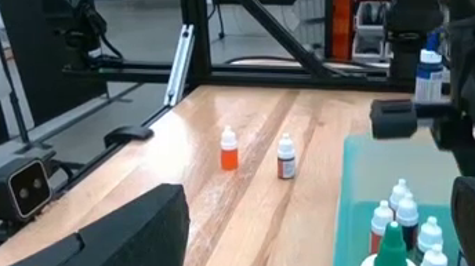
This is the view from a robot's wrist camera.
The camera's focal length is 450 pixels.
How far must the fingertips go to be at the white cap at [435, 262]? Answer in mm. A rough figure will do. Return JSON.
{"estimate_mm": 215}

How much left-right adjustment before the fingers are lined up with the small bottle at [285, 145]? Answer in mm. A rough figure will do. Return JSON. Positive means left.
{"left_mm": 3}

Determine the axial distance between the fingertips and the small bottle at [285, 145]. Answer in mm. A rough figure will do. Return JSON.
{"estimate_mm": 343}

